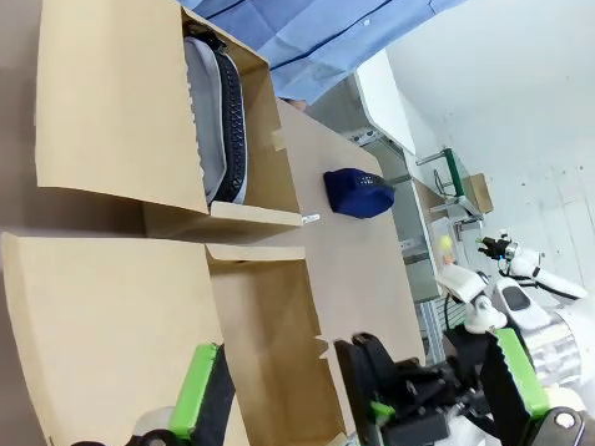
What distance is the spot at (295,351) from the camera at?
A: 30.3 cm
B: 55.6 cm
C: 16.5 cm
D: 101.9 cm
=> B
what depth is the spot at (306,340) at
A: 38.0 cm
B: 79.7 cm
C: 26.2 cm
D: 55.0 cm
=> D
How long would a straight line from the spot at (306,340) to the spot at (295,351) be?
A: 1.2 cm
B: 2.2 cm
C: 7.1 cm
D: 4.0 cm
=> B
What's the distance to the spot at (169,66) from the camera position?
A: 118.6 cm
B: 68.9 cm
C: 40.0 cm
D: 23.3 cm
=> C
